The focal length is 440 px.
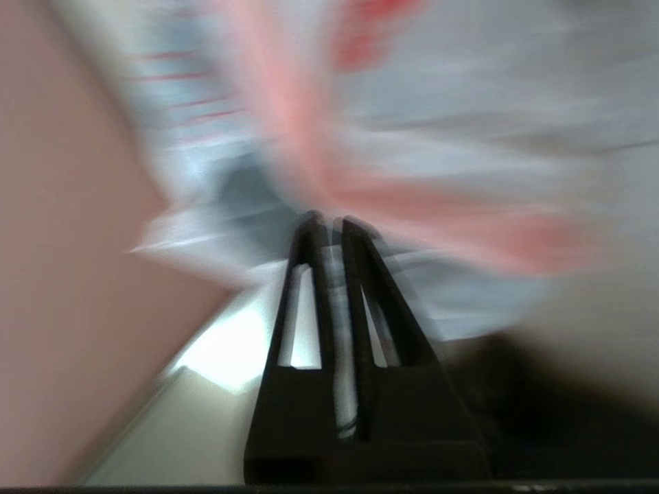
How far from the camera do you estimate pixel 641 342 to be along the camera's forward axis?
0.53 metres

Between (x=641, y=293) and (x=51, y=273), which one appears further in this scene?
(x=51, y=273)

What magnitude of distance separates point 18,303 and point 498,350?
2.362 ft

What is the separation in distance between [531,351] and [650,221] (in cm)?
26.0

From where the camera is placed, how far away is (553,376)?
64.1 cm

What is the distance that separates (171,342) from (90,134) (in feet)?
1.32

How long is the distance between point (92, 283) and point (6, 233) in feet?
0.49

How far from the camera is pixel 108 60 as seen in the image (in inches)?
28.36

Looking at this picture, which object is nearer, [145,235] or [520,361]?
[520,361]

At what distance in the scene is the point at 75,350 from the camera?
69.6 centimetres

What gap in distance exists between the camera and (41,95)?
0.66m

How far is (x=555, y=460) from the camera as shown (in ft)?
1.71

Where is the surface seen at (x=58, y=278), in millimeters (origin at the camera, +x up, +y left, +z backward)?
(-52, 442, -678)

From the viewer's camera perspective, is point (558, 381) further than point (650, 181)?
Yes

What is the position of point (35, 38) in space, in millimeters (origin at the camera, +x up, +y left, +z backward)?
(334, 471, -660)

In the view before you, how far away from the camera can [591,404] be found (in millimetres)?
636

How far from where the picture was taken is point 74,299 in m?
0.69

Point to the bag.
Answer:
[404,136]
